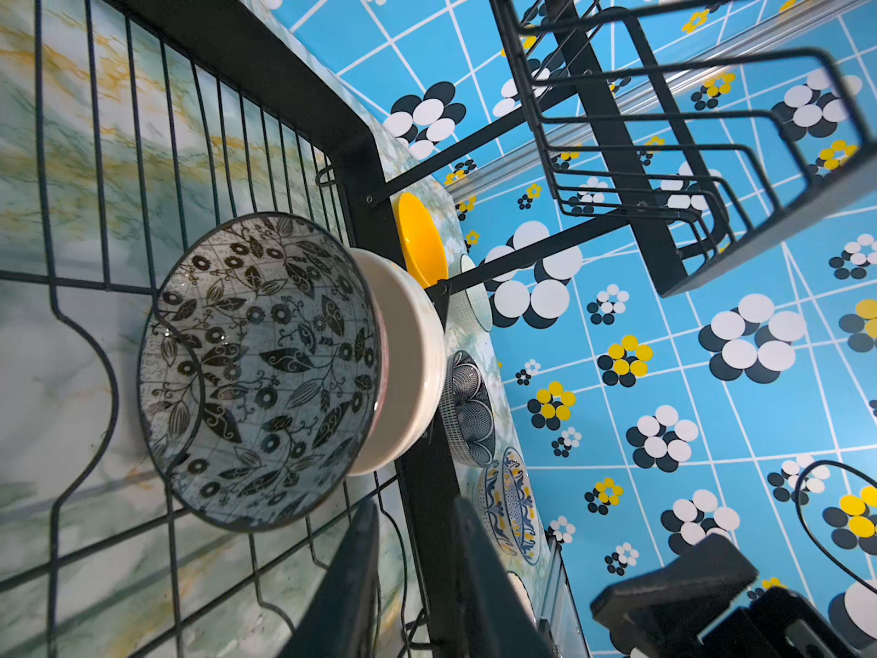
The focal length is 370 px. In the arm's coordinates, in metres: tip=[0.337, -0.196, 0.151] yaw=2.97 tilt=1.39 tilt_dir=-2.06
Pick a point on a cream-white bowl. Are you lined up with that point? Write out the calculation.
Cream-white bowl: pixel (415, 368)
Spot straight below the gripper: (123, 570)
Error right in the image: about 0.040 m
Error up in the image: about 0.073 m
Image right, in the arm's axes = (cos(yaw), sin(yaw)) = (cos(2.97), sin(2.97)) = (-0.985, 0.171)
Image up, in the arm's axes = (-sin(yaw), cos(yaw)) = (-0.171, -0.985)
Move = error right * image right + error up * image up = 0.040 * (-0.985, 0.171) + 0.073 * (-0.171, -0.985) = (-0.052, -0.065) m
Goal = tip + move = (0.337, -0.196) + (-0.052, -0.065) = (0.285, -0.261) m
Length of the move = sqrt((-0.052)^2 + (-0.065)^2) = 0.083 m
Lined up (within 0.02 m)? 0.083 >= 0.02, so no
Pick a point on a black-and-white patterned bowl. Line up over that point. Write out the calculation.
Black-and-white patterned bowl: pixel (265, 332)
Spot straight below the gripper: (123, 570)
Error right in the image: about 0.002 m
Error up in the image: about 0.097 m
Image right, in the arm's axes = (cos(yaw), sin(yaw)) = (cos(2.97), sin(2.97)) = (-0.985, 0.171)
Image up, in the arm's axes = (-sin(yaw), cos(yaw)) = (-0.171, -0.985)
Move = error right * image right + error up * image up = 0.002 * (-0.985, 0.171) + 0.097 * (-0.171, -0.985) = (-0.019, -0.095) m
Goal = tip + move = (0.337, -0.196) + (-0.019, -0.095) = (0.318, -0.291) m
Length of the move = sqrt((-0.019)^2 + (-0.095)^2) = 0.097 m
Lined up before moving (within 0.02 m)? 0.097 >= 0.02, so no
